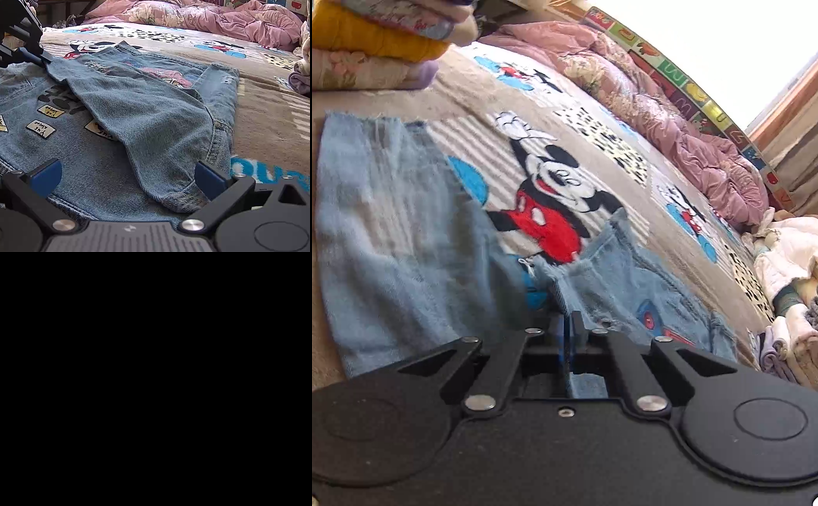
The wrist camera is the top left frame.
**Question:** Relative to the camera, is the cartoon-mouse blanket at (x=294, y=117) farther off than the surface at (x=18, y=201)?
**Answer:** Yes.

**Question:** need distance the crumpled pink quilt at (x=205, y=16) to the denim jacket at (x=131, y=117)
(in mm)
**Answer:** 1347 millimeters.

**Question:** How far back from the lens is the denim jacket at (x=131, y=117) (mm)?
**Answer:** 199 millimeters.

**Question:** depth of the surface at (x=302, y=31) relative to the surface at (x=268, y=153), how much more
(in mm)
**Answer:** 875 millimeters.

